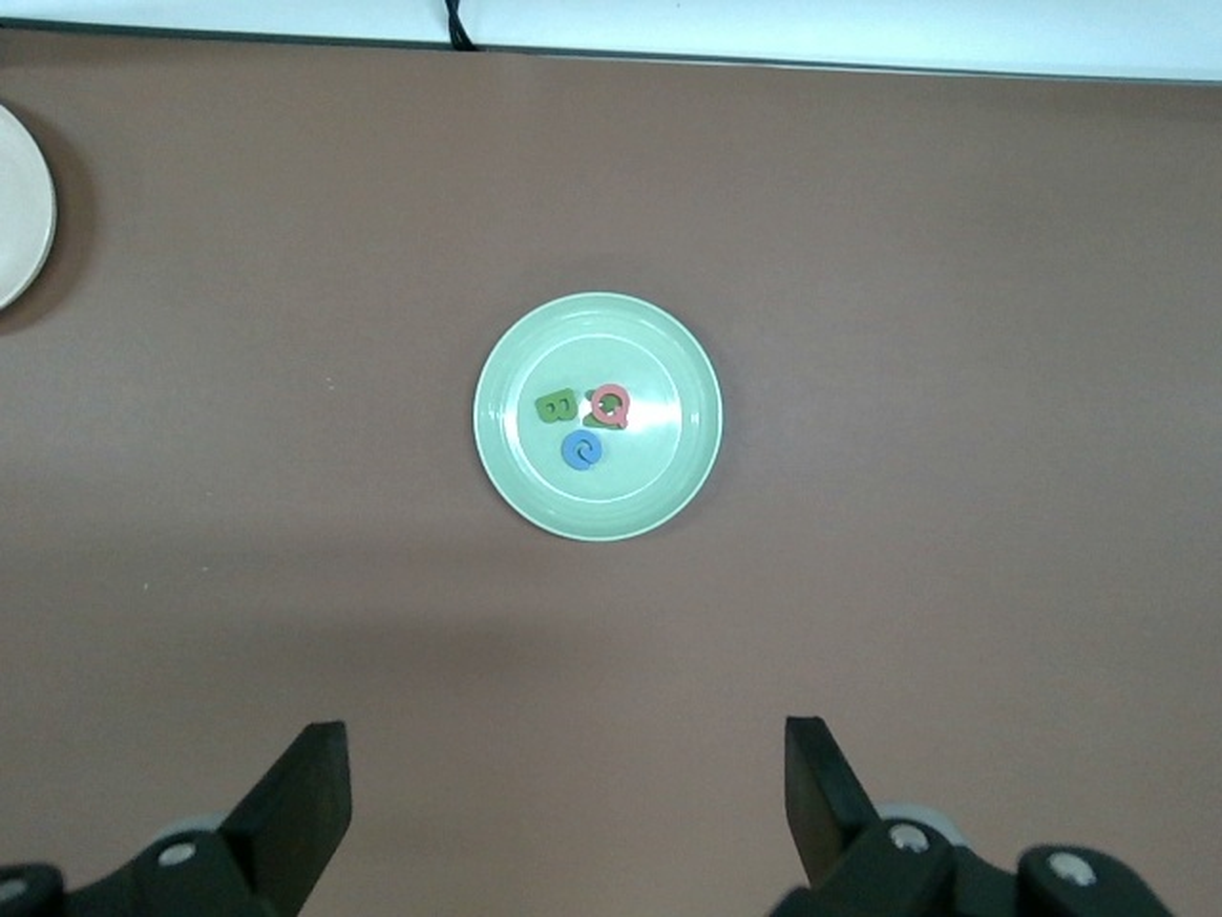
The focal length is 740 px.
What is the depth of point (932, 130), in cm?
62.2
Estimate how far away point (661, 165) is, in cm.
61.6
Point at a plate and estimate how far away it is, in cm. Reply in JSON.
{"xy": [596, 392], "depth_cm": 60.8}
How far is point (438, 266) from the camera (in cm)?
61.2
